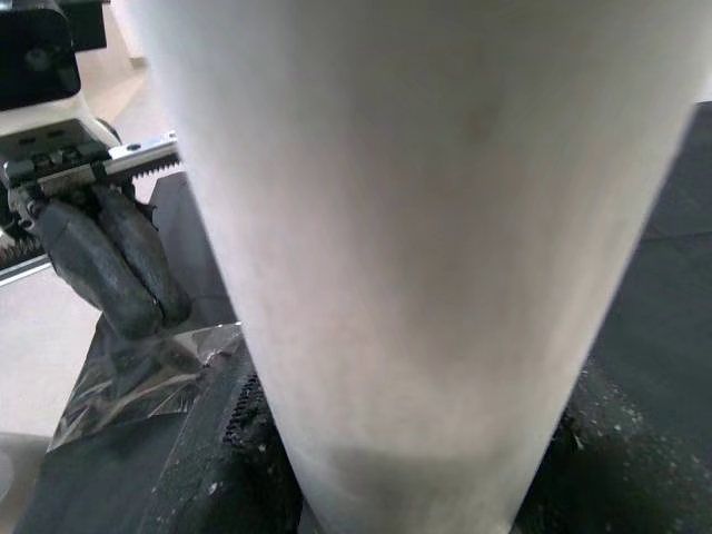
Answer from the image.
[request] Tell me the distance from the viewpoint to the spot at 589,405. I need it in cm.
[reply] 6.2 cm
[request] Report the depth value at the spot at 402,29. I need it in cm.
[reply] 3.3 cm
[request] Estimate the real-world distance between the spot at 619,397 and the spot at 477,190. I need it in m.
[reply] 0.044 m
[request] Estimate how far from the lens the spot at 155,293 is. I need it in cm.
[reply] 14.7 cm
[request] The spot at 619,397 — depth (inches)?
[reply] 2.5 in
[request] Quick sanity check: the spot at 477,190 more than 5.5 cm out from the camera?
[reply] no
